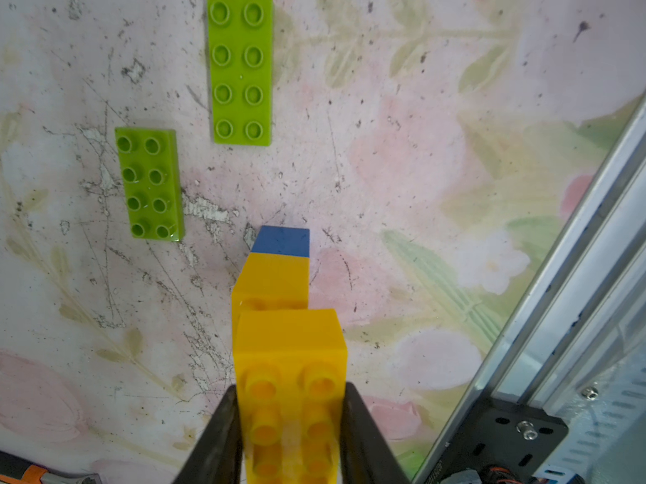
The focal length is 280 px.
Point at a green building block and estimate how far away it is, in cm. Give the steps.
Pixel: (239, 19)
Edges: (210, 72), (271, 72)
Apparent size = 271 − 210 = 61 px
Real size ≈ 3.2 cm
Distance = focal length × real size ÷ apparent size = 280 × 3.2 ÷ 61 = 14.7 cm
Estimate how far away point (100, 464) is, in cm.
29.5
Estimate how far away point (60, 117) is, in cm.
16.7
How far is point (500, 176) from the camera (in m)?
0.163
